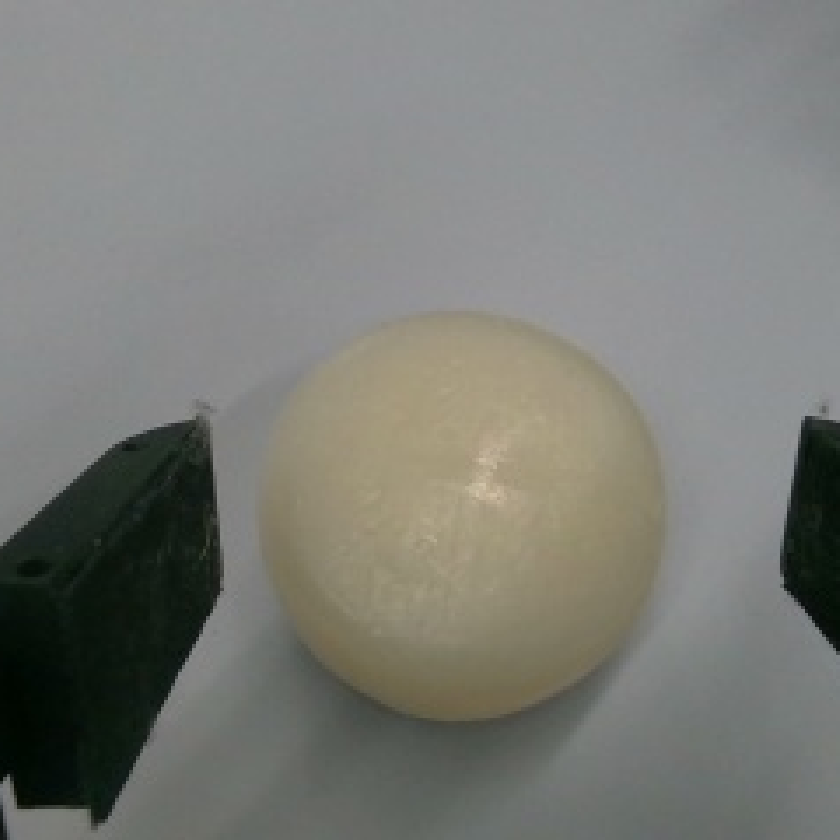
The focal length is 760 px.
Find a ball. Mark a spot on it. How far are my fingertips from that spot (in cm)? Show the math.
Where the fingertips would meet: pixel (488, 470), depth ≈ 11.4 cm
Ball: pixel (463, 516), depth ≈ 11.2 cm
Forward = object depth − fingertip depth = 11.2 − 11.4 = -0.2 cm
Right of the fingertips ≈ -0.4 cm
Down from the fingertips ≈ 0.7 cm
Straight-line distance = √(forward² + right² + down²) = √((-0.2)² + (-0.4)² + 0.7²) = 0.8 cm
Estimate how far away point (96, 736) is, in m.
0.069
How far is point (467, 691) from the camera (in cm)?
11.1
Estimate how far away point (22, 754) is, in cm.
6.7
